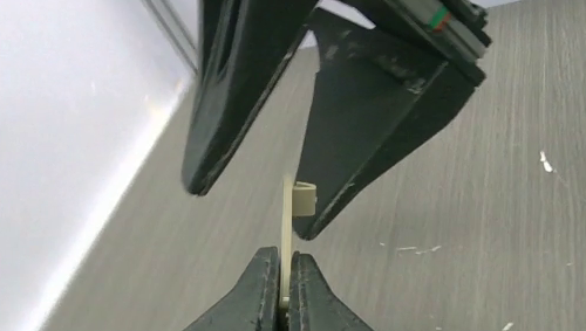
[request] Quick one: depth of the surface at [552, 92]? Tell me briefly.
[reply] That's 517 mm.
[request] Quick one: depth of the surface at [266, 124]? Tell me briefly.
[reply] That's 704 mm.
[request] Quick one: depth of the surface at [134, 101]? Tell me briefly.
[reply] That's 805 mm.
